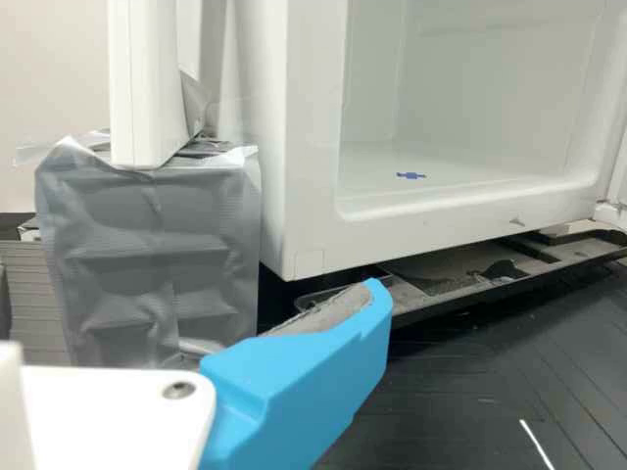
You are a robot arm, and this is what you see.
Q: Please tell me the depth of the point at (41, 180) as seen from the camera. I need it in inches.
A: 7.3
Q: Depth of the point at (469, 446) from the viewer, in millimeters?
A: 192
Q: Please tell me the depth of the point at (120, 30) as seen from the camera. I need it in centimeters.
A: 18.5
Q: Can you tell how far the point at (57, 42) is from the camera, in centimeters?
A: 53.9
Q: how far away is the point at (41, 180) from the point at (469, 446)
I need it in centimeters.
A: 22.0
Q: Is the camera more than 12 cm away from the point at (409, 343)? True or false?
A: True
